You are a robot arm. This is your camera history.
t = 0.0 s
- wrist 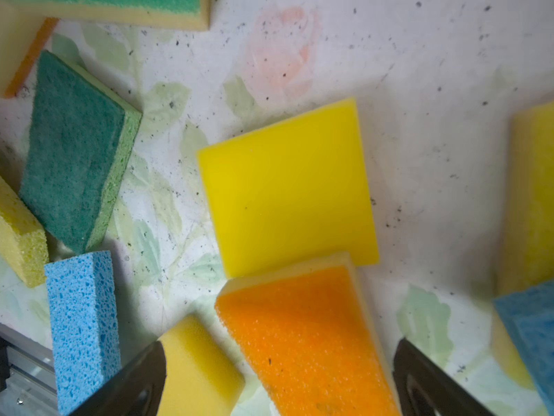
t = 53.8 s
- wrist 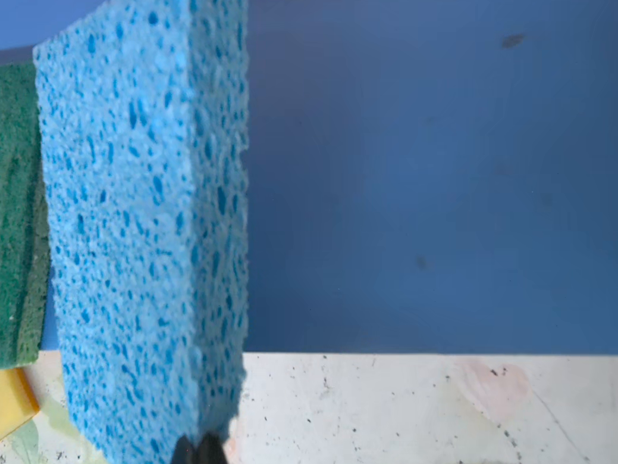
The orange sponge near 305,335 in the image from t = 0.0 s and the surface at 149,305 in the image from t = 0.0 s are 14.9 cm apart.
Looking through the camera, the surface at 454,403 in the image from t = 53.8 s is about 27.3 cm away.
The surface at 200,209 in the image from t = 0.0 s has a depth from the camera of 16.2 cm.
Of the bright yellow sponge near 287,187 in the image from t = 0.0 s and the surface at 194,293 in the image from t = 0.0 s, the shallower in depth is the bright yellow sponge near 287,187 in the image from t = 0.0 s.
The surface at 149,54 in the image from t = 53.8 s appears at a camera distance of 7.7 cm.
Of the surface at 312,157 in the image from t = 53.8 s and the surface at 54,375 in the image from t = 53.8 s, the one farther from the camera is the surface at 54,375 in the image from t = 53.8 s.
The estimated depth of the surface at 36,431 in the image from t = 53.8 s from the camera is 27.5 cm.
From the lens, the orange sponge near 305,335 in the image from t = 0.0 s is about 10.5 cm away.
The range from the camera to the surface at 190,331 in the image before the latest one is 16.8 cm.
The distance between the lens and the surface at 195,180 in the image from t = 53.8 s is 7.5 cm.
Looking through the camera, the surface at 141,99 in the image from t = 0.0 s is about 16.3 cm away.
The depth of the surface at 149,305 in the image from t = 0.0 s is 19.1 cm.
